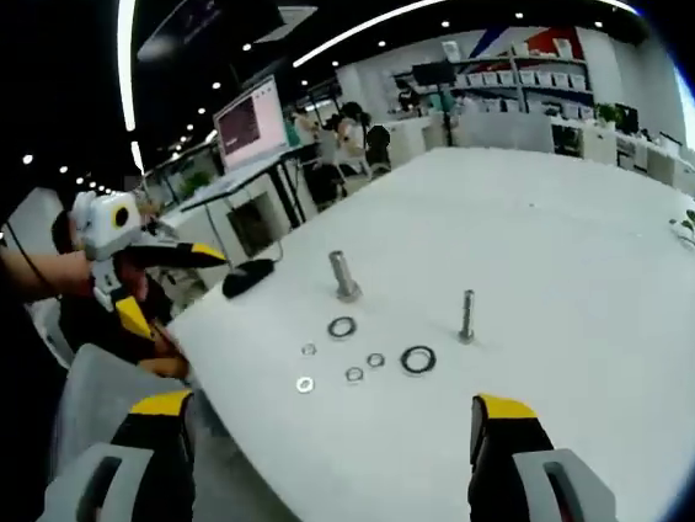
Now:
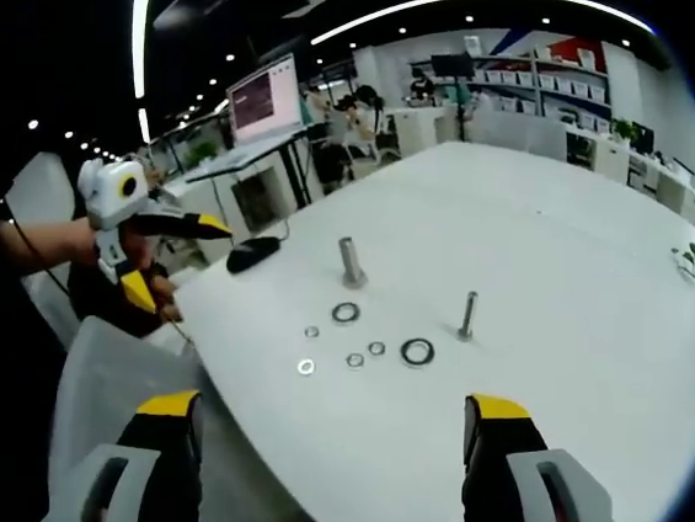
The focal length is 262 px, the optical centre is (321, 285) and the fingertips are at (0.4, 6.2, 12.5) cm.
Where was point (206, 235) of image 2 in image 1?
[202, 264]
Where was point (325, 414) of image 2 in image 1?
[326, 431]
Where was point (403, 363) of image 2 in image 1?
[404, 372]
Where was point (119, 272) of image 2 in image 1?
[114, 299]
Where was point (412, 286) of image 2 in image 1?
[408, 294]
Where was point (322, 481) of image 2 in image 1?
[327, 501]
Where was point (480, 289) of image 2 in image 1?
[476, 287]
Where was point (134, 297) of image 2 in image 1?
[130, 324]
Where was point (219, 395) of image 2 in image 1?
[219, 418]
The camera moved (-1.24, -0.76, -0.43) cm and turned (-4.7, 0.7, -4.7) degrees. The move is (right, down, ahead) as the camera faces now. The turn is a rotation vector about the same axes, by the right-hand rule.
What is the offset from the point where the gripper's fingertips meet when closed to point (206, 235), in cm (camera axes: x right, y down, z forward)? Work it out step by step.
In image 1: (202, 264)
Lens distortion: too large to triangulate
Estimated depth ≈ 30.6 cm
Right of the camera ≈ -14.7 cm
Down from the camera ≈ -6.3 cm
From the fingertips = (right, down, depth) - fingertips = (-14.7, -6.3, 30.6) - (0.4, 6.2, 12.5) = (-15.1, -12.5, 18.1) cm
If I closed now, would that point be between the fingertips? no
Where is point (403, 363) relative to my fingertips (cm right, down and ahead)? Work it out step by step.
In image 1: (404, 372)
Lens distortion: too large to triangulate
Estimated depth ≈ 24.4 cm
Right of the camera ≈ 8.3 cm
Down from the camera ≈ 7.8 cm
From the fingertips = (right, down, depth) - fingertips = (8.3, 7.8, 24.4) - (0.4, 6.2, 12.5) = (7.9, 1.6, 11.9) cm
If I closed now, would that point be between the fingertips? no
